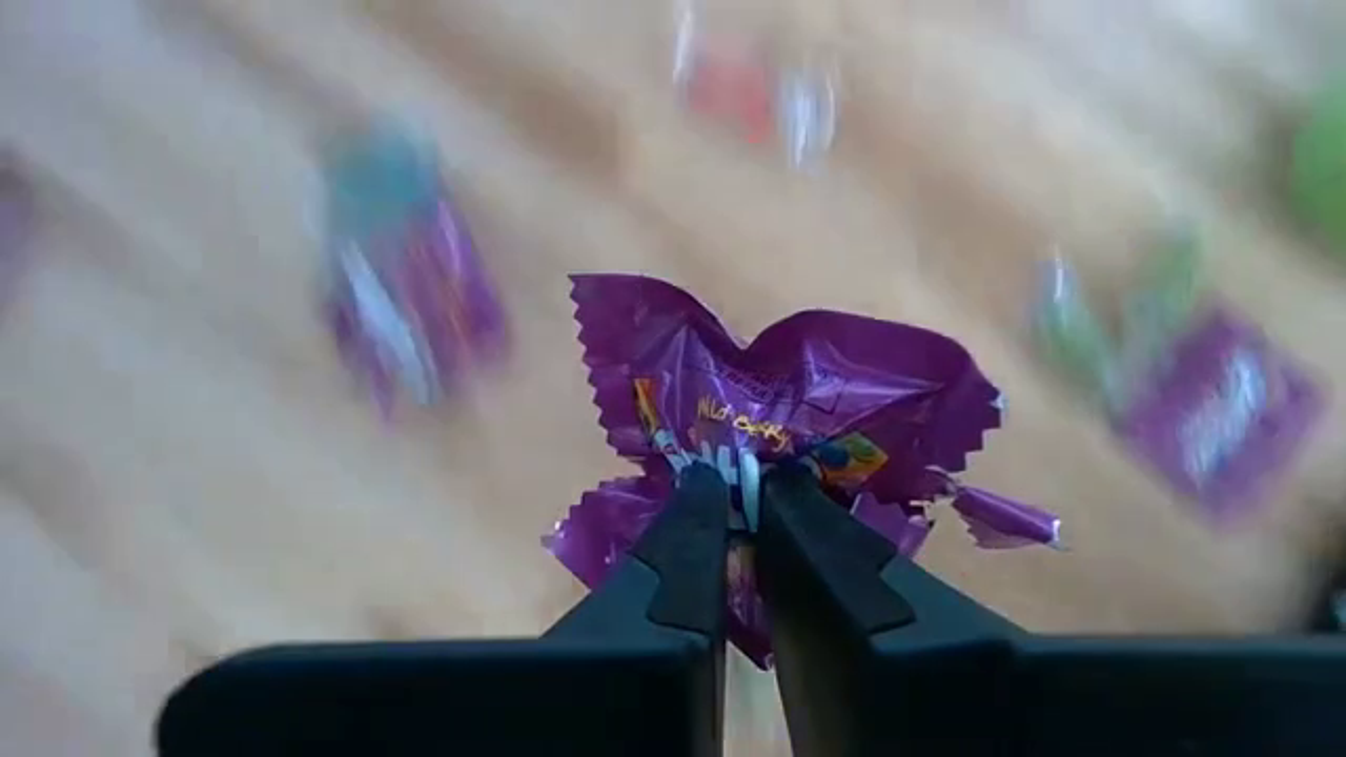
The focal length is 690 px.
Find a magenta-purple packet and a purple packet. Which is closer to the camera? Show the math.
Magenta-purple packet: pixel (852, 396), depth ~ 11.6 cm
Purple packet: pixel (1216, 421), depth ~ 32.9 cm
Compare the depths: 11.6 < 32.9
Closer: magenta-purple packet
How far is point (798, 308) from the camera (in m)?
0.324
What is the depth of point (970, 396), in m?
0.116
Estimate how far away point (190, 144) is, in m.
0.312
